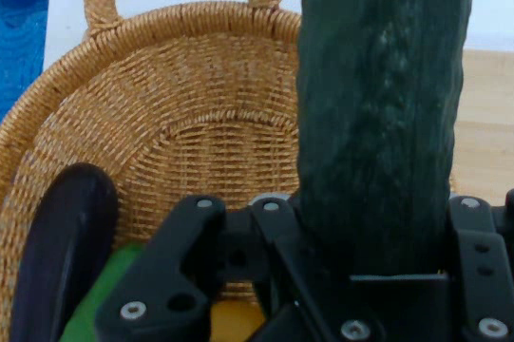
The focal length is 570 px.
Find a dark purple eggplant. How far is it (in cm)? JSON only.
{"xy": [61, 258], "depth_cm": 31.5}
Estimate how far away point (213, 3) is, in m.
0.32
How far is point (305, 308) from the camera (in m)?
0.10
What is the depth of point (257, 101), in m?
0.36
